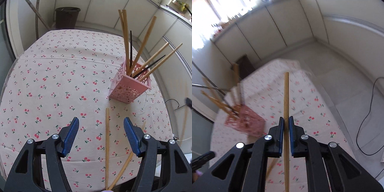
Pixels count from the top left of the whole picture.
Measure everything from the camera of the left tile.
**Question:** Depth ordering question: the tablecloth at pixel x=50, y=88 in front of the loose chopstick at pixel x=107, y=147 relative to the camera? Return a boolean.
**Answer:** False

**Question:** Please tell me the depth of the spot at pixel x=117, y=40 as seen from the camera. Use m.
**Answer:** 0.430 m

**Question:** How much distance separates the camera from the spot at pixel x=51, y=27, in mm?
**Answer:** 639 mm

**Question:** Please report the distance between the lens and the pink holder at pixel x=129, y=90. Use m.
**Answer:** 0.209 m

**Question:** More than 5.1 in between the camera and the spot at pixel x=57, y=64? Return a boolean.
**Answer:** True

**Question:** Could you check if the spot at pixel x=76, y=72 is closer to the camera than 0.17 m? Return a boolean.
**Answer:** False

